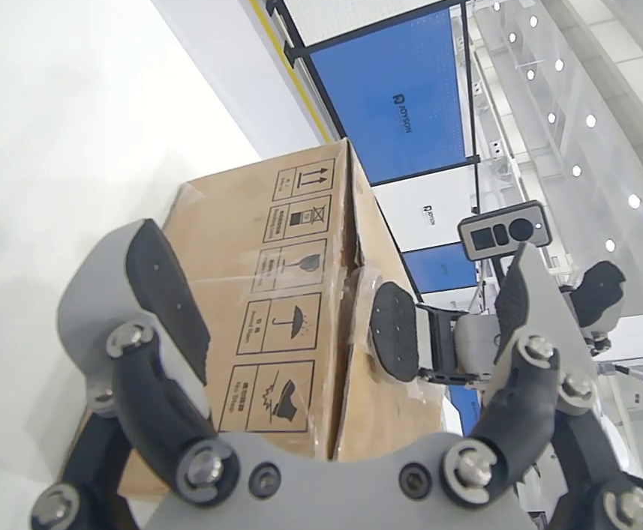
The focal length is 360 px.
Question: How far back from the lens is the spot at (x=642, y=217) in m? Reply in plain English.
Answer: It's about 4.9 metres away.

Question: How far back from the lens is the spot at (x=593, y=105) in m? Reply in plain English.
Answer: It's about 5.3 metres away.

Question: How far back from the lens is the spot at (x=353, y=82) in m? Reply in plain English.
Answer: It's about 2.4 metres away.

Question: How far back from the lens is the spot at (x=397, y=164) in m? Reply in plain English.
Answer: It's about 3.0 metres away.

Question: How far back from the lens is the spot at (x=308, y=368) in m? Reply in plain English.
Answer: It's about 0.2 metres away.

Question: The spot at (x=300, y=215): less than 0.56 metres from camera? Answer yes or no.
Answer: Yes.

